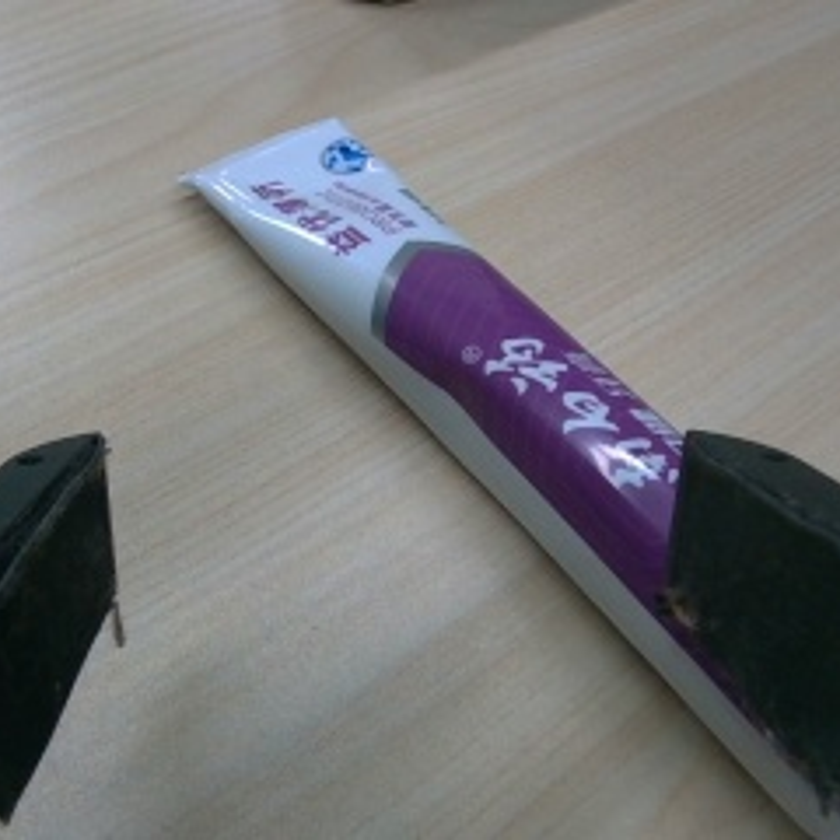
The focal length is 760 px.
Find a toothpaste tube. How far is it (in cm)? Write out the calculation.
Position in the image: (516, 393)
Endpoints: (540, 537), (662, 421)
Apparent size = sqrt((662 - 540)**2 + (537 - 421)**2) = 168 px
Real size ~ 2.8 cm
Distance from the camera = focal length * real size / apparent size = 760 * 2.8 / 168 = 12.7 cm
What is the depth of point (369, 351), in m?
0.153
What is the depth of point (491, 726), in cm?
12.1
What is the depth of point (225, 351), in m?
0.162
